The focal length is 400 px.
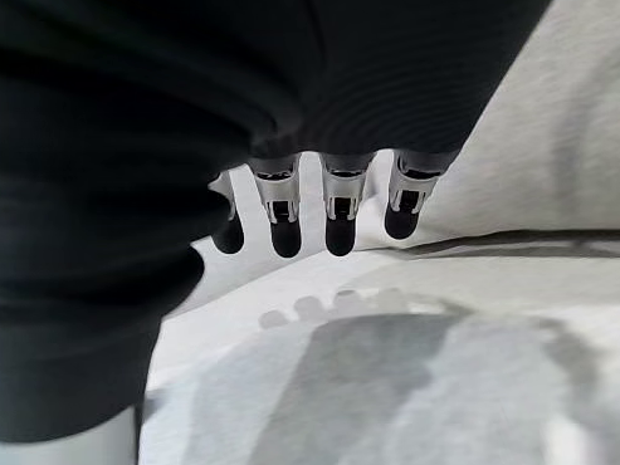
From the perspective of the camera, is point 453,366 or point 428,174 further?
point 453,366

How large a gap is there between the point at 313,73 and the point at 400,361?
0.14m

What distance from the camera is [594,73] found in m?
0.16

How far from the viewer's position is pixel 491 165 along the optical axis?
20.6 cm

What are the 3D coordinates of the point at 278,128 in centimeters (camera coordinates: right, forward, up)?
(-0.5, 7.1, 1.8)

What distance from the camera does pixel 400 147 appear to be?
9.1 centimetres

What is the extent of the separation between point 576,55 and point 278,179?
133 mm

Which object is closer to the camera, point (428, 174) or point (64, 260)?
point (64, 260)

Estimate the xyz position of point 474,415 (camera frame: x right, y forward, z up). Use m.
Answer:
(0.059, 0.137, -0.066)

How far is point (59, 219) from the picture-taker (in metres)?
0.05

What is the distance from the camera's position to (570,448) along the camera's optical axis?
118 millimetres

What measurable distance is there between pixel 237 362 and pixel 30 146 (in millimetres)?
187

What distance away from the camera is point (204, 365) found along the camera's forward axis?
224mm

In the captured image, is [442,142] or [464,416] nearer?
[442,142]

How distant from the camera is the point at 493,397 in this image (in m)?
0.14

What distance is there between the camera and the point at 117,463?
0.07 metres

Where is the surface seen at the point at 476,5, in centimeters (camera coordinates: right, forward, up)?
(2.2, 5.5, 3.0)

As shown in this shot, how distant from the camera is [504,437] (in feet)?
0.42

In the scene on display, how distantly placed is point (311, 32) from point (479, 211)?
0.20 meters

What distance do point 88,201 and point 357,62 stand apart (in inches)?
1.70

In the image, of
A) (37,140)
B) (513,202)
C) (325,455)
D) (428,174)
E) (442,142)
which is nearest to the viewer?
(37,140)

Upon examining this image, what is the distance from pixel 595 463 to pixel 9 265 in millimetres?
152

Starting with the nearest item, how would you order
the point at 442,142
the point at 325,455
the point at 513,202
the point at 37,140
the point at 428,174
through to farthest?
the point at 37,140, the point at 442,142, the point at 428,174, the point at 325,455, the point at 513,202
